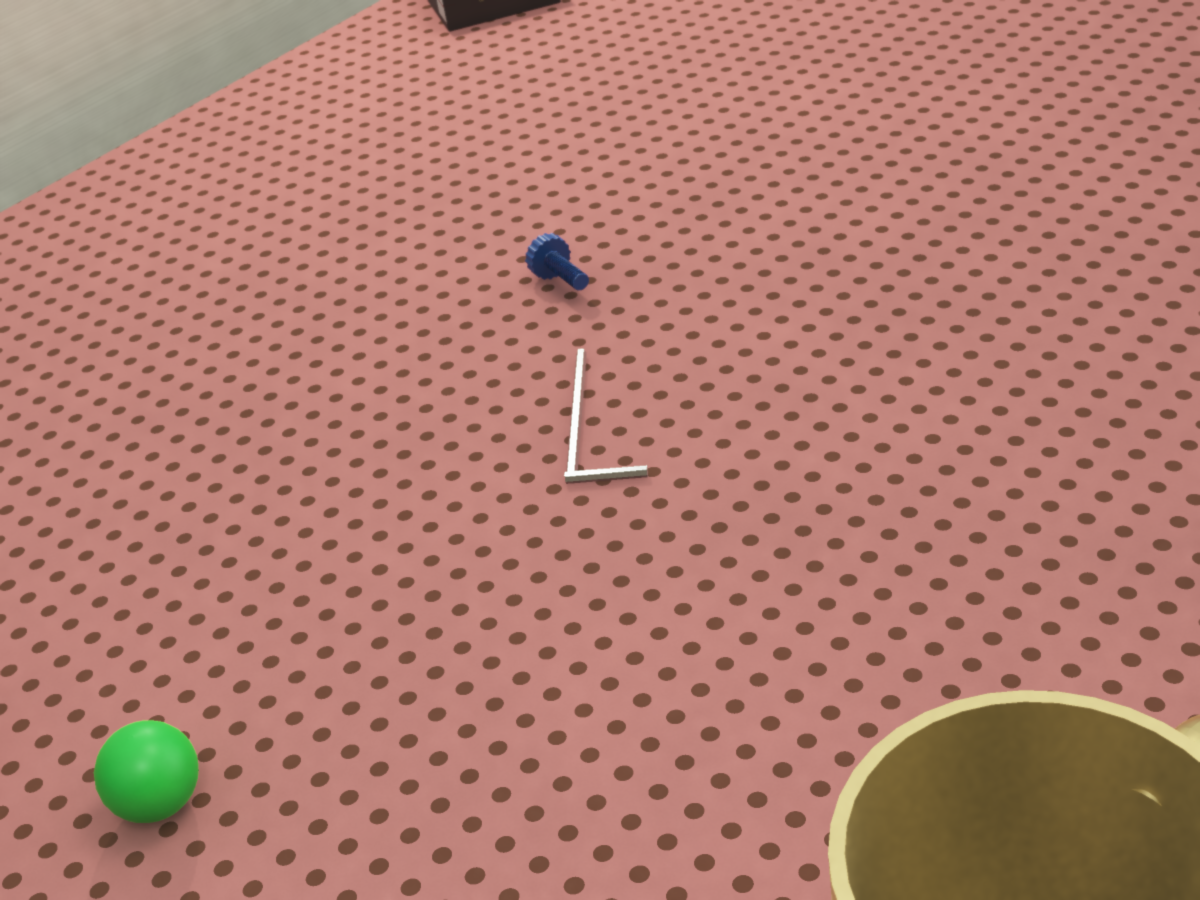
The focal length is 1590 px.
Prompt: Going by depth from the camera, is the bolt at (554, 261) the nearer one relative to the spot at (170, 776)? (Y/N)
Response: N

Prompt: Going by depth from the camera, is the ball at (146, 771) the nearer one relative to the spot at (374, 393)? (Y/N)
Response: Y

Prompt: Going by depth from the camera, is the hex key at (575, 438) the nearer one relative to the spot at (646, 842)? (Y/N)
Response: N

Prompt: Going by depth from the camera, is the spot at (259, 309) the nearer one relative to the spot at (114, 666)? (Y/N)
Response: N

Prompt: Going by depth from the camera, is the spot at (163, 239) the nearer one relative to the spot at (142, 802)? (Y/N)
Response: N

